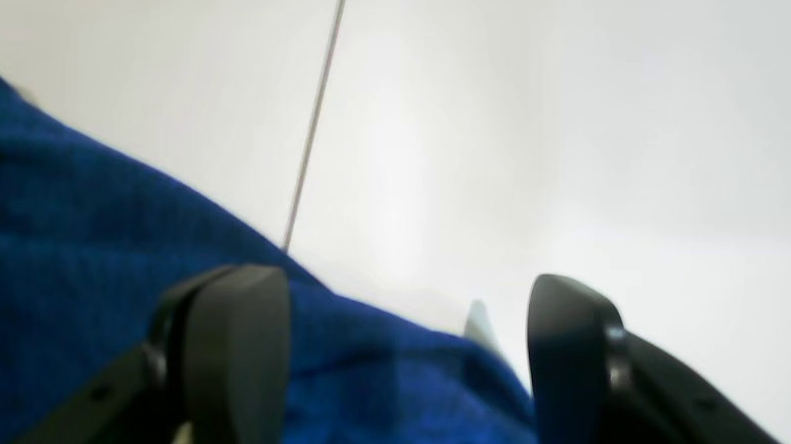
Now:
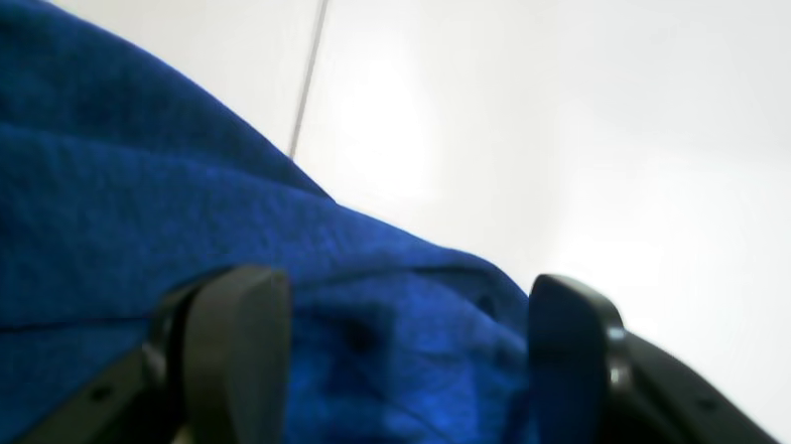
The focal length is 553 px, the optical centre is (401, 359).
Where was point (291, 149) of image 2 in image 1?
[286, 242]
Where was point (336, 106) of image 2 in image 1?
[328, 196]
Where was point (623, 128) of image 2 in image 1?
[598, 210]
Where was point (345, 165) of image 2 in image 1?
[337, 250]
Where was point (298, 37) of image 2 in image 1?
[293, 136]
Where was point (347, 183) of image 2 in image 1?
[342, 272]
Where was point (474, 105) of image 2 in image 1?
[457, 192]
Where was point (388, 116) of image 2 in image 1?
[377, 204]
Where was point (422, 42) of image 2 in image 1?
[408, 137]
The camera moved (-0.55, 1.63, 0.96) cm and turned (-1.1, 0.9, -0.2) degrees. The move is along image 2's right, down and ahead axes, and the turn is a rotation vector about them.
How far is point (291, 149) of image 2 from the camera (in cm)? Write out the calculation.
In image 1: (286, 242)
Lens distortion: small
Corrected for the turn = (286, 242) rotated by (1.1, -0.9, 0.2) degrees = (277, 230)
Shift in y = 230 - 149 = 81 px
Pixels from centre = 230 - 359 = -129 px
Depth = (focal length × move down - pixels from centre × move ahead) / shift = (553 × 1.63 - (-129) × 0.96) / 81 = (901.39 - (-123.84)) / 81 = 1025.23 / 81 = 12.7 cm
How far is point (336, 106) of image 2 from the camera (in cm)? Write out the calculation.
In image 1: (328, 196)
Lens distortion: small
Corrected for the turn = (328, 196) rotated by (1.1, -0.9, 0.2) degrees = (319, 184)
Shift in y = 184 - 106 = 78 px
Pixels from centre = 184 - 359 = -175 px
Depth = (focal length × move down - pixels from centre × move ahead) / shift = (553 × 1.63 - (-175) × 0.96) / 78 = (901.39 - (-168)) / 78 = 1069.39 / 78 = 13.7 cm
